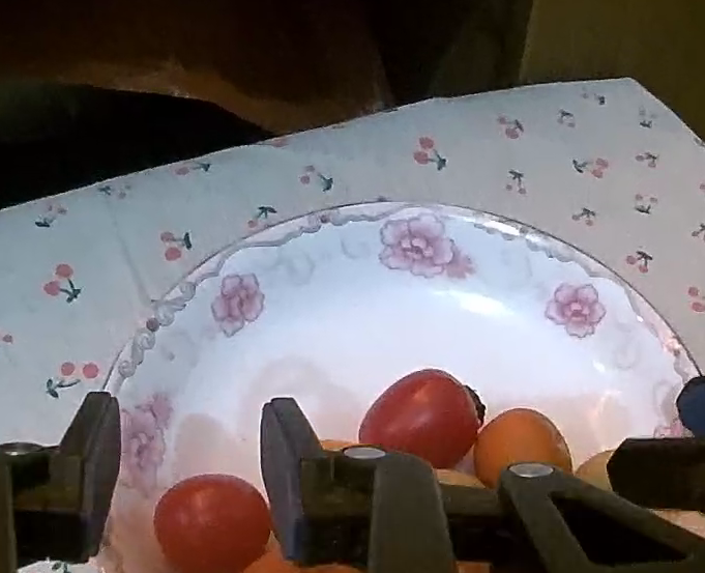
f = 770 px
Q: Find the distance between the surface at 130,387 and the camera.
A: 21.1 cm
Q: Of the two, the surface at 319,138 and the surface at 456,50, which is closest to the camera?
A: The surface at 319,138
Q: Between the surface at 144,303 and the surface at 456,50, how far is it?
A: 22.7 cm
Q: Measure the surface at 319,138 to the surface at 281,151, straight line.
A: 1.8 cm
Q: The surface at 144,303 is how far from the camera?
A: 27.0 cm
